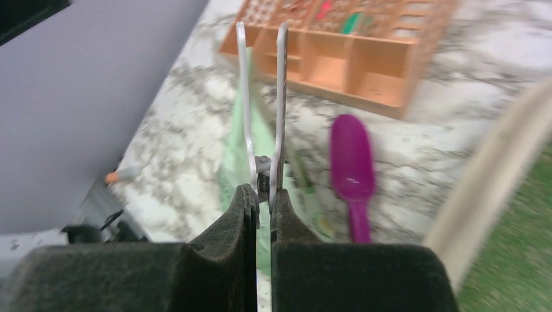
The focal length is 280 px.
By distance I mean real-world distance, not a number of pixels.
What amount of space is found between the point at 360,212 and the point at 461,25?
301 millimetres

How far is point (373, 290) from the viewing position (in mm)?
31

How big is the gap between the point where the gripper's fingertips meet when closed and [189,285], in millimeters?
113

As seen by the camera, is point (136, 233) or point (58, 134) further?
point (58, 134)

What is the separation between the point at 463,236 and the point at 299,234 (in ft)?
0.631

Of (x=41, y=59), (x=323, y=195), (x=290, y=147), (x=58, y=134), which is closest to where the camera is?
(x=323, y=195)

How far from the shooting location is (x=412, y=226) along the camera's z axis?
355 millimetres

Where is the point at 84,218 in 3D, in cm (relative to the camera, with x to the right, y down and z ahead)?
(-51.1, 16.0, 74.2)

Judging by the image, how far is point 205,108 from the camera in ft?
2.034

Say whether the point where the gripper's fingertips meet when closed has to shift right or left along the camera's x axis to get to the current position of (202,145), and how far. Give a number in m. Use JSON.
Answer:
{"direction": "left", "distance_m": 0.152}

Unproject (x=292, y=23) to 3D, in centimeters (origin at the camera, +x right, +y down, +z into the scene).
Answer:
(2.9, -26.1, 54.5)

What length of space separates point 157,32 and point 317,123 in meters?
0.538

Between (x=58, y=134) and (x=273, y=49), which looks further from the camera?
(x=58, y=134)

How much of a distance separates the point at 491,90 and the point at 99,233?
671 mm

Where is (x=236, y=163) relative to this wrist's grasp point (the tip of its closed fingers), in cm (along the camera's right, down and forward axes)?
(-3.6, -1.3, 13.8)

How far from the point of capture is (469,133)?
13.85 inches

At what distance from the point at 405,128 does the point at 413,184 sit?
0.081 metres

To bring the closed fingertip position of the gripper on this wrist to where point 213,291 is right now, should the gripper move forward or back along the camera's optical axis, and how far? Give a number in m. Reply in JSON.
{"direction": "back", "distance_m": 0.101}

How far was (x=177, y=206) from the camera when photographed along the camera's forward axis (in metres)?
0.580

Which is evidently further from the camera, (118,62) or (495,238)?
(118,62)

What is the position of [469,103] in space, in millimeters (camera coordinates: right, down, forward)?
(248, -70, 361)

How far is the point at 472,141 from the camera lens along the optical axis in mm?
348

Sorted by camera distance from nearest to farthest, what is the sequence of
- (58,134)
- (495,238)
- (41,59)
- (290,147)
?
(495,238), (290,147), (41,59), (58,134)

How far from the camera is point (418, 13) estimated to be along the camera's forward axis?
16.88 inches

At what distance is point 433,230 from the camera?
270 millimetres

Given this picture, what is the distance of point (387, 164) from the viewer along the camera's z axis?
392mm

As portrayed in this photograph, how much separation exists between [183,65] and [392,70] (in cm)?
51.6
